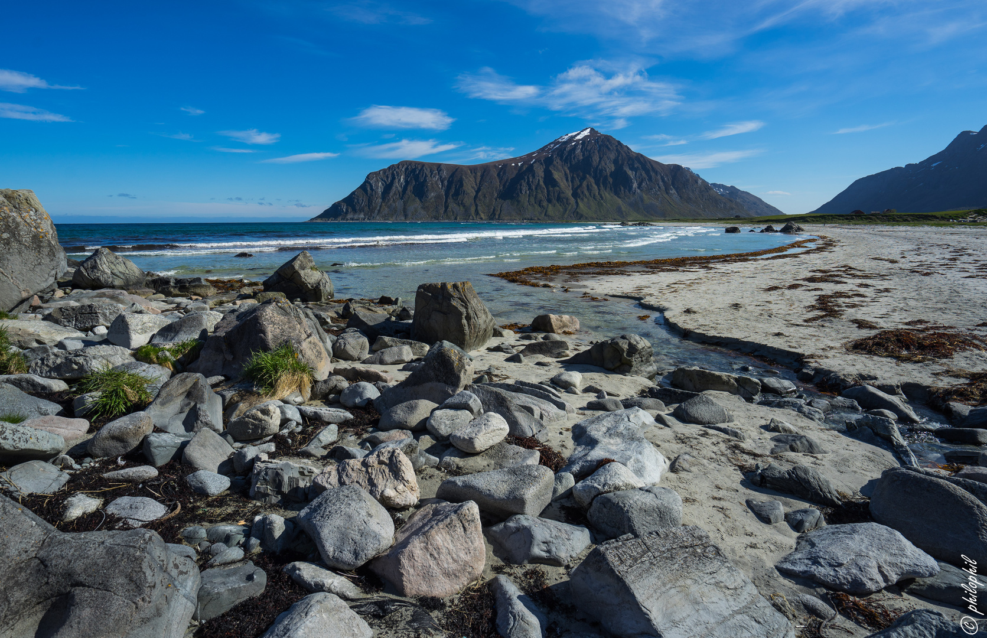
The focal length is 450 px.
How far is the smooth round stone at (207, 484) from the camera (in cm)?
389.3
